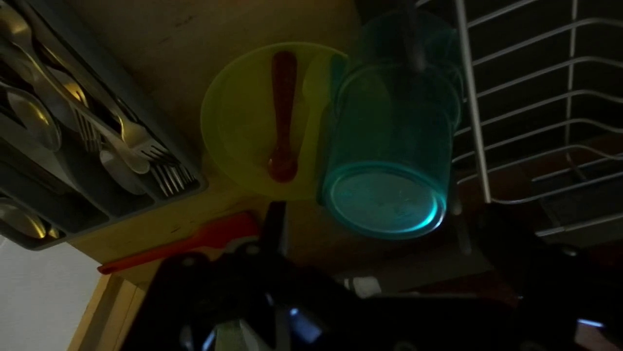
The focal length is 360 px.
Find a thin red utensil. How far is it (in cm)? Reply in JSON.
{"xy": [282, 162], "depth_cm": 38.8}
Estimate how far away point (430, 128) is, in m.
0.176
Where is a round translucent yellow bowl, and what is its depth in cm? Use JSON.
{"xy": [239, 130], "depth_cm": 36.0}
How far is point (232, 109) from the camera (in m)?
0.342
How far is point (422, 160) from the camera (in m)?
0.163
